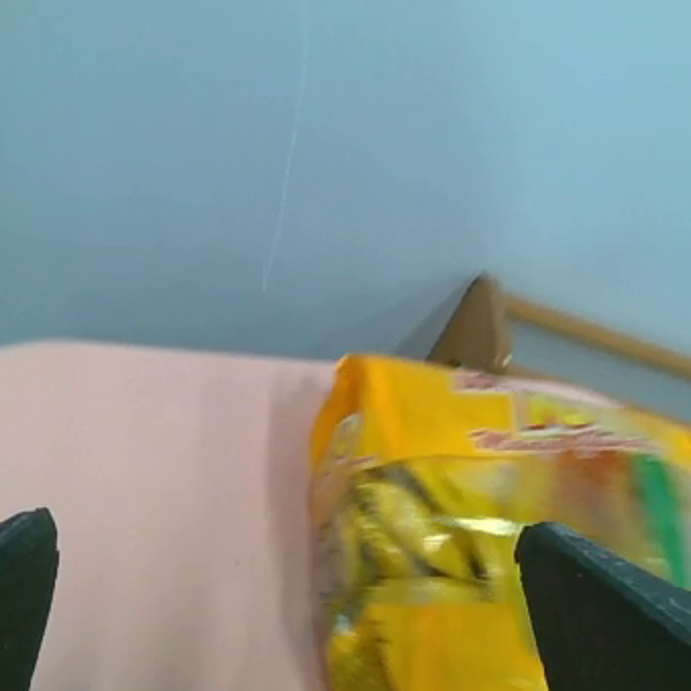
how far sideways is the bag near column 482, row 626 from the tool tip
Use a full sentence.
Answer: The lateral shift required before the jaws line up with the bag near column 482, row 626 is 0.052 m right.
Tell me whether the jaws would still fall short of the bag near column 482, row 626 once pushed 0.01 m along their axis.
Answer: yes
Is the board near column 96, row 586 left or right of the robot hand? Use a full sentence.
Answer: The side of the gripper that the board near column 96, row 586 is on is the left.
Please tell me the depth of the board near column 96, row 586 as seen from the camera. Use a full sentence.
Answer: From the viewpoint of this photo, the board near column 96, row 586 is 0.253 m away.
